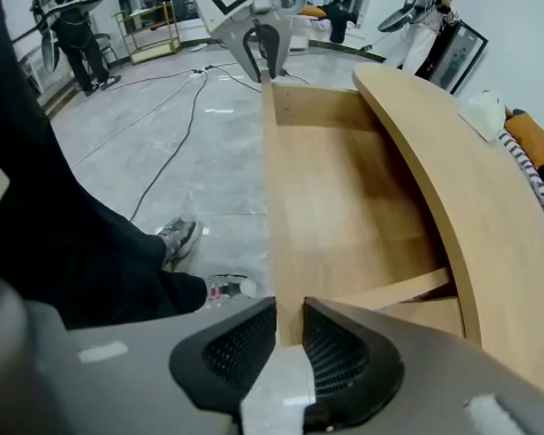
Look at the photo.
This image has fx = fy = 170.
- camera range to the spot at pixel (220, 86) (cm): 103.9
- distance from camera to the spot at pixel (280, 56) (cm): 21.0
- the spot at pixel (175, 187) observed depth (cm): 65.6
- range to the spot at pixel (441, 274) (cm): 11.5
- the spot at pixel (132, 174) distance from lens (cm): 69.4
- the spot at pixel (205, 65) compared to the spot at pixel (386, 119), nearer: spot at pixel (386, 119)
